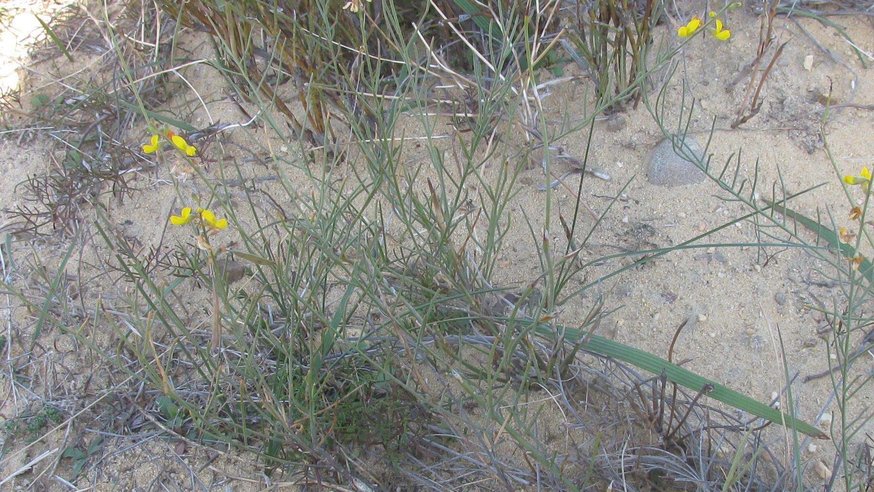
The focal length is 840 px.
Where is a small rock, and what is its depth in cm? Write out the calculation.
Location: (674, 163)
Opposite edges: (647, 173), (704, 153)
Apparent span = sqrt((704 - 647)^2 + (173 - 153)^2) = 60 px
Actual span: about 4.4 cm
Distance = focal length * actual span / apparent span = 840 * 4.4 / 60 = 61.6 cm
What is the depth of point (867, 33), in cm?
65.7
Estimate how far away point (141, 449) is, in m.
0.520
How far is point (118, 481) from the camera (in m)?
0.512
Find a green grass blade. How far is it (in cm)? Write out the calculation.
Location: (679, 376)
Opposite edges: (538, 324), (827, 436)
Apparent span = sqrt((827 - 538)^2 + (436 - 324)^2) = 310 px
Actual span: about 18.0 cm
Distance = focal length * actual span / apparent span = 840 * 18.0 / 310 = 48.8 cm
